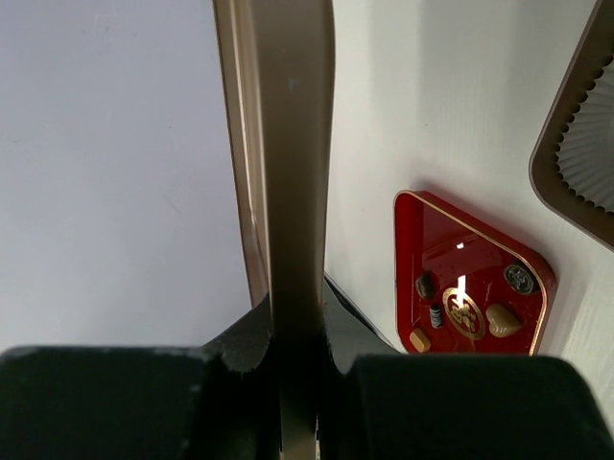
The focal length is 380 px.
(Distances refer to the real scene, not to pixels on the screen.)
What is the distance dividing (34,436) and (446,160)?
320mm

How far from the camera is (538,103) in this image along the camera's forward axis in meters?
0.22

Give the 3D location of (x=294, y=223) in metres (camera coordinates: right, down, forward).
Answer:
(-0.003, -0.001, 0.071)

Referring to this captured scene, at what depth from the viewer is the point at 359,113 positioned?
0.41 meters

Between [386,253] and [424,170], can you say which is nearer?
[424,170]

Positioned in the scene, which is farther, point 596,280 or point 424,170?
point 424,170

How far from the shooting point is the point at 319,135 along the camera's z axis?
0.208 feet

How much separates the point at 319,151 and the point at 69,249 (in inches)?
32.56

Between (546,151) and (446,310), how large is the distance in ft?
0.82

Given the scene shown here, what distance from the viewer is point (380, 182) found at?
42.0cm

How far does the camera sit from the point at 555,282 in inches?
10.01

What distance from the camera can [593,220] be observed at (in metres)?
0.17

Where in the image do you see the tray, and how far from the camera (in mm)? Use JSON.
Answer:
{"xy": [470, 277], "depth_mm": 335}

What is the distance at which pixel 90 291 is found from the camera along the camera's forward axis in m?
0.80

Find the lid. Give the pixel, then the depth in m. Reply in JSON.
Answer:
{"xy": [292, 144], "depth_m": 0.063}

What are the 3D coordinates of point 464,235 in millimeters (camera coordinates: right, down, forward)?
(134, 5, 320)

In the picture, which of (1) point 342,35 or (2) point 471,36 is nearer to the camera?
(2) point 471,36

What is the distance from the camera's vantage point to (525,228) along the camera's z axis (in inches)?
10.37
